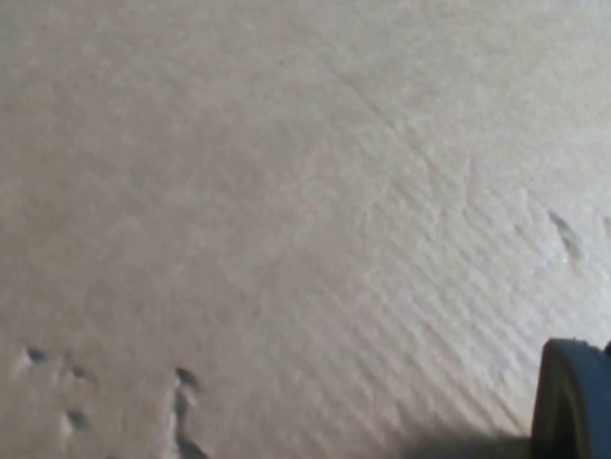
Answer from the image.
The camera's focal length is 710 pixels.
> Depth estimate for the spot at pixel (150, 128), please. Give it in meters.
0.155 metres.
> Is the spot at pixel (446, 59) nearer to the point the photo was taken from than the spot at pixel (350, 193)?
Nope
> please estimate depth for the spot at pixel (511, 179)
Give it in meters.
Close to 0.179 metres.
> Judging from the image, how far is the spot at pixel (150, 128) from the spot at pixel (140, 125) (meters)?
Roughly 0.002 metres.
